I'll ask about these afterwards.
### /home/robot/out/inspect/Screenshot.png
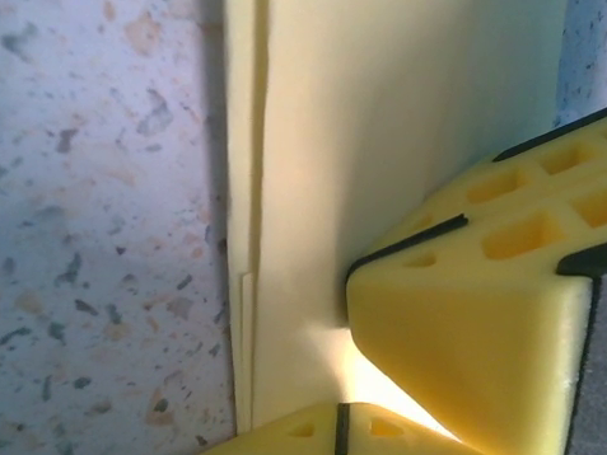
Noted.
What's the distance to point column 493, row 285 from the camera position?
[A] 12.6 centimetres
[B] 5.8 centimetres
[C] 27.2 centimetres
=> [B] 5.8 centimetres
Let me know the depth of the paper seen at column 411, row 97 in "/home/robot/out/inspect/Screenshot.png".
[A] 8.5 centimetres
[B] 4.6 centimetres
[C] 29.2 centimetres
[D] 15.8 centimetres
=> [A] 8.5 centimetres
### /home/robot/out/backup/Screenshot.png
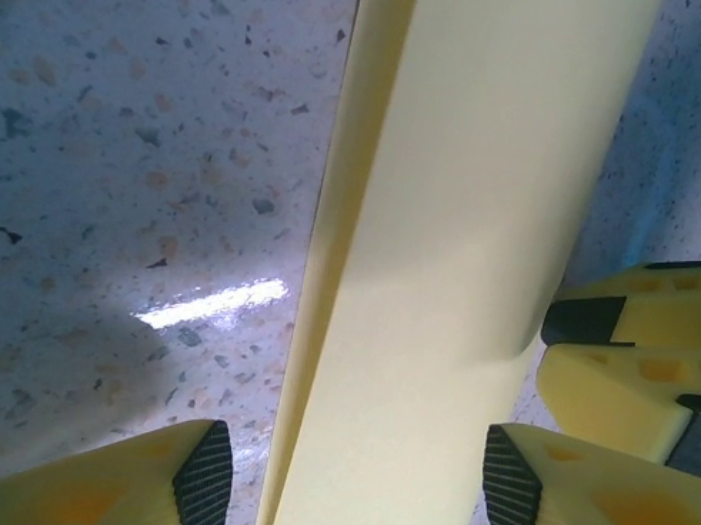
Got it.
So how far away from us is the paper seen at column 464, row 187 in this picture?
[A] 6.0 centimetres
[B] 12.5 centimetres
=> [B] 12.5 centimetres
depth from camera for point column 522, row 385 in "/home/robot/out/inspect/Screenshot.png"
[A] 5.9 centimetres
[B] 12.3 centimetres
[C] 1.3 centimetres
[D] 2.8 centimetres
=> [A] 5.9 centimetres
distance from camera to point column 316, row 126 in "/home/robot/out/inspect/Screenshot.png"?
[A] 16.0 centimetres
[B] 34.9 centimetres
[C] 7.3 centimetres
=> [C] 7.3 centimetres
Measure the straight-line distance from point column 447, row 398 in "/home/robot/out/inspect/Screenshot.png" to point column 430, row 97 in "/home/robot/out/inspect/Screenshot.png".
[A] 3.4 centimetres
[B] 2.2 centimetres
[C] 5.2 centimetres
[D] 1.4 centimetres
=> [C] 5.2 centimetres
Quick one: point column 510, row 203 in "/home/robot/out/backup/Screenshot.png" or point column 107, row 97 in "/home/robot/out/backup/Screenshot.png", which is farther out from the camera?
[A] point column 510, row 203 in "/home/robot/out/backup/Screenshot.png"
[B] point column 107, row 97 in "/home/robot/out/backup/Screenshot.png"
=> [A] point column 510, row 203 in "/home/robot/out/backup/Screenshot.png"
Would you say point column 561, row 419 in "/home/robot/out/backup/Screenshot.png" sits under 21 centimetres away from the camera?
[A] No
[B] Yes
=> [B] Yes
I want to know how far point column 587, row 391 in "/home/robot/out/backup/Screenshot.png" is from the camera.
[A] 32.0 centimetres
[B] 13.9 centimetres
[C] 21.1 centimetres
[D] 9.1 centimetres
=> [B] 13.9 centimetres
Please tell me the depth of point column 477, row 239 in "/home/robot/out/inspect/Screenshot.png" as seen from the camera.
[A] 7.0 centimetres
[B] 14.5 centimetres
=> [A] 7.0 centimetres
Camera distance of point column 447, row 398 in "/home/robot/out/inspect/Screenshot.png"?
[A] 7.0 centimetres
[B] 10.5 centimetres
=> [A] 7.0 centimetres
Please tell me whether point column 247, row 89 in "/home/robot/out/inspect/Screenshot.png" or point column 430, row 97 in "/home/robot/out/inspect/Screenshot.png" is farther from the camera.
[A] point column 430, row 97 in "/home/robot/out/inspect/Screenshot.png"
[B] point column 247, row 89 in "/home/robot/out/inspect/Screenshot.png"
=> [A] point column 430, row 97 in "/home/robot/out/inspect/Screenshot.png"
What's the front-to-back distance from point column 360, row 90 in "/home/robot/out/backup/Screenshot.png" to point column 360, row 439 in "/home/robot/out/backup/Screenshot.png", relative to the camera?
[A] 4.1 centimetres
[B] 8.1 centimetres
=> [A] 4.1 centimetres
